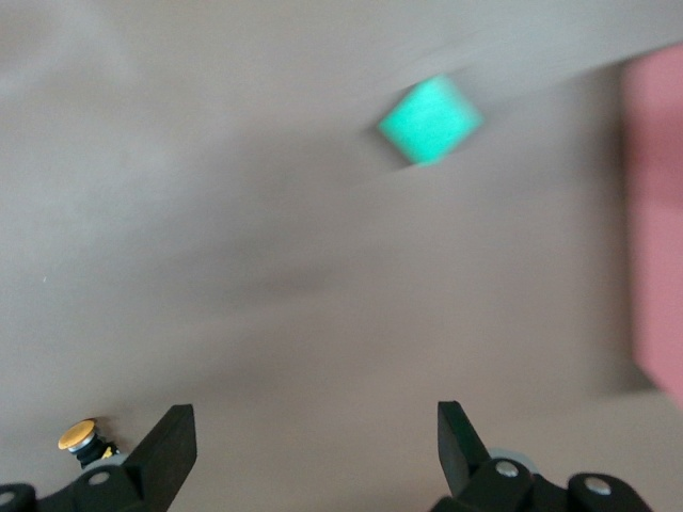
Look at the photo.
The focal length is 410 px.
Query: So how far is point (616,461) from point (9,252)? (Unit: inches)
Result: 27.6 in or so.
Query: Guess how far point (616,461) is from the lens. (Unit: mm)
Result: About 472 mm from the camera.
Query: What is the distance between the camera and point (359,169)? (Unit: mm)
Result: Roughly 375 mm from the viewpoint.
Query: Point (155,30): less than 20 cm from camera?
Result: no
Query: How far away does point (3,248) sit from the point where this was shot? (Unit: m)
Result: 0.417 m or so.
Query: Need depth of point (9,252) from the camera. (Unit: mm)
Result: The depth is 418 mm.
